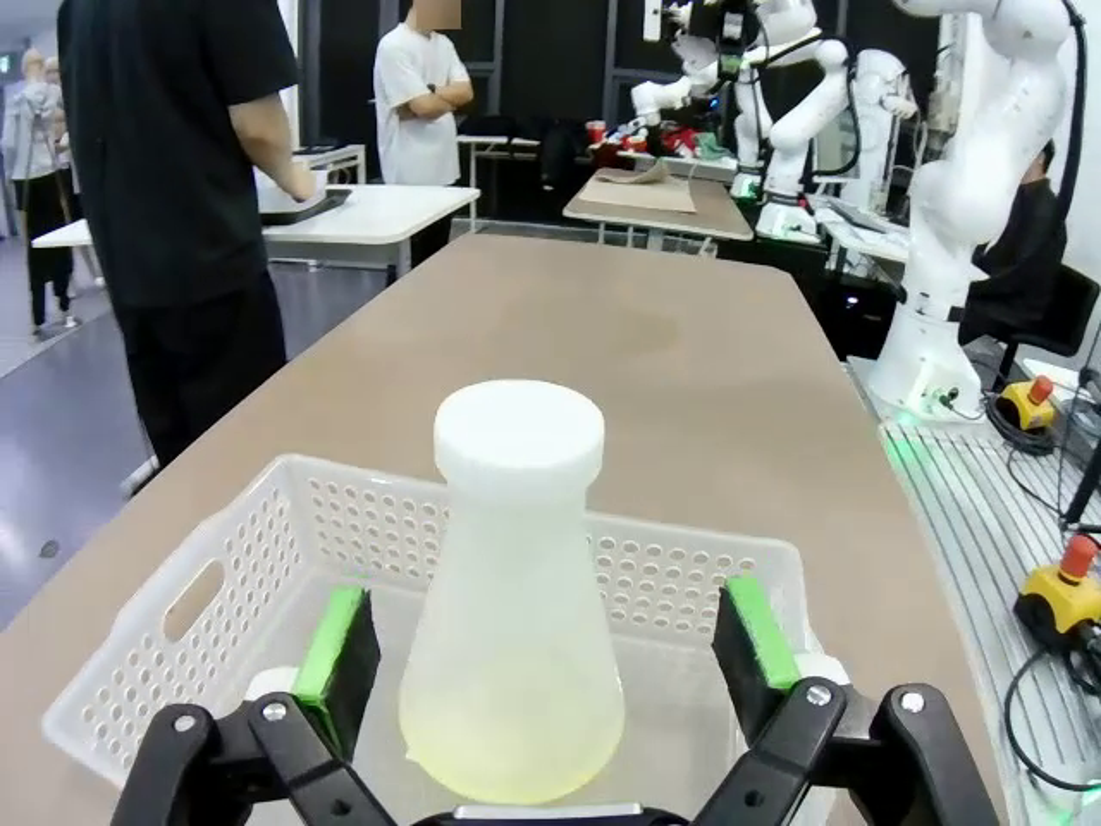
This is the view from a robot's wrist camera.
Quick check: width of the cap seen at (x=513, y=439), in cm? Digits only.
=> 4.7
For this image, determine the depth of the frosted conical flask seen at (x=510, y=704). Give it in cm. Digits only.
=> 19.6
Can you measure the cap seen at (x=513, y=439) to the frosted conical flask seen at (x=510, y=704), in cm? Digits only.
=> 9.4
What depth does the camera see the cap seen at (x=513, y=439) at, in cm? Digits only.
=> 17.1
